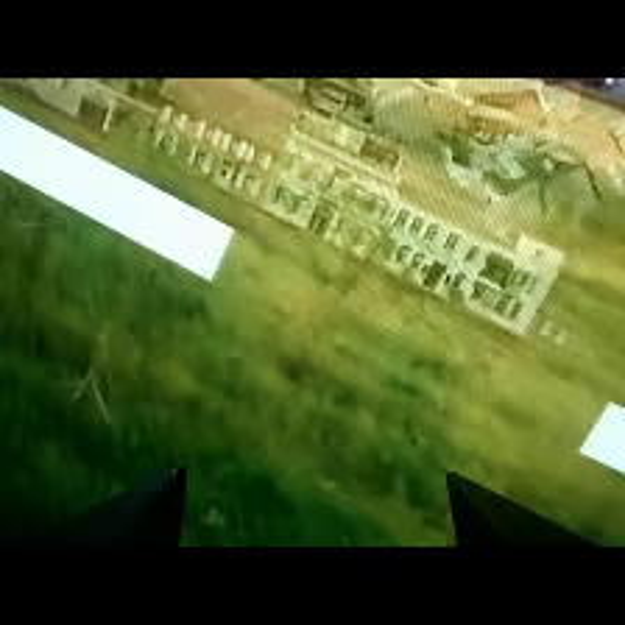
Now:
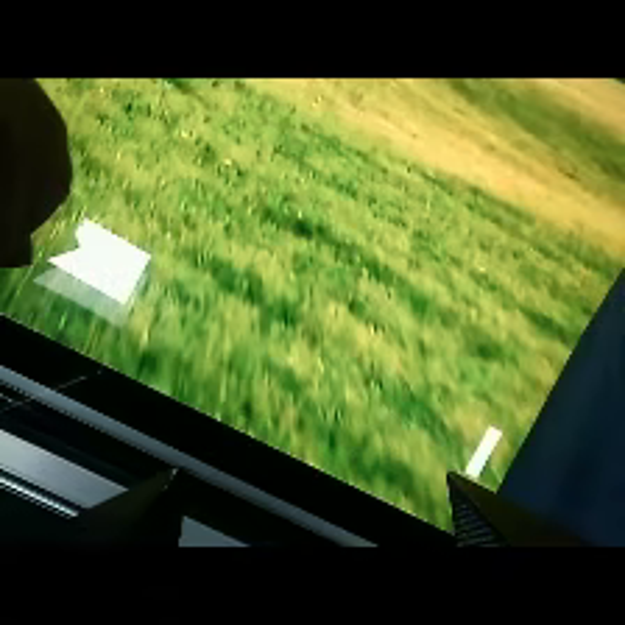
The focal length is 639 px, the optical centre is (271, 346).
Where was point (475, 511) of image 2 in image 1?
on the gripper
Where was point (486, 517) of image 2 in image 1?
on the gripper
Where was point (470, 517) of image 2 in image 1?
on the gripper
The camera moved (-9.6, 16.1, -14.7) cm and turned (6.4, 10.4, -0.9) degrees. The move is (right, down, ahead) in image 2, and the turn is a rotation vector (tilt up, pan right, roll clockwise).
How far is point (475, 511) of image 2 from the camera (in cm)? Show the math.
Match in image 1: it moves with the camera, so can't triangulate
Estimated depth: about 16.5 cm
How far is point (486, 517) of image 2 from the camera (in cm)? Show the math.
Match in image 1: it moves with the camera, so can't triangulate
Estimated depth: about 15.8 cm
